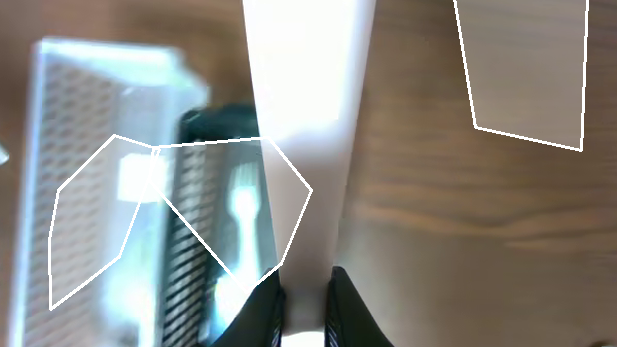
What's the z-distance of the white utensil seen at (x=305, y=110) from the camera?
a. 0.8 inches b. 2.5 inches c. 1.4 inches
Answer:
b
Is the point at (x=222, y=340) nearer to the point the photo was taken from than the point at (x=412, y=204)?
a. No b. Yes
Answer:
b
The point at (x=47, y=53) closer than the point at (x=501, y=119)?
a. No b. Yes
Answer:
b
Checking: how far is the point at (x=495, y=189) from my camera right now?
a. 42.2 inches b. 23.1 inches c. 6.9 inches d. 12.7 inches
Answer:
d
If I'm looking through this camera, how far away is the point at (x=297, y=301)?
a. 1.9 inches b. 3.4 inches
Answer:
b
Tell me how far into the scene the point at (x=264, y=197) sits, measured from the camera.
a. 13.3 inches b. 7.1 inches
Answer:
a
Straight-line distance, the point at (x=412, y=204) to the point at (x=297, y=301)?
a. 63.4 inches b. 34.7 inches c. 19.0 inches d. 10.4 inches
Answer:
d
